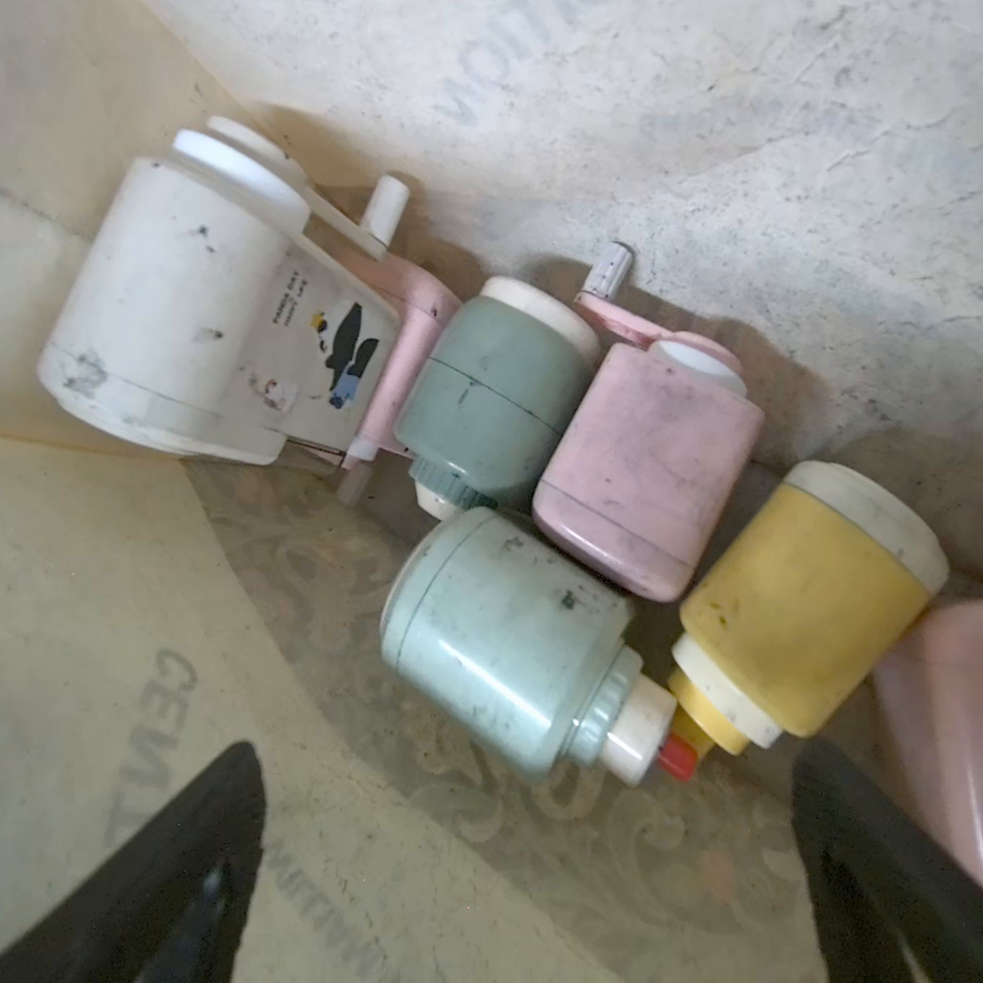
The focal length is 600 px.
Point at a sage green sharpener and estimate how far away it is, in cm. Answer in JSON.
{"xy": [509, 371], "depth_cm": 21.2}
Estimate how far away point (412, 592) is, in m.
0.177
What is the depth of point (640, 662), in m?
0.172
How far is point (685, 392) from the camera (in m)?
0.185
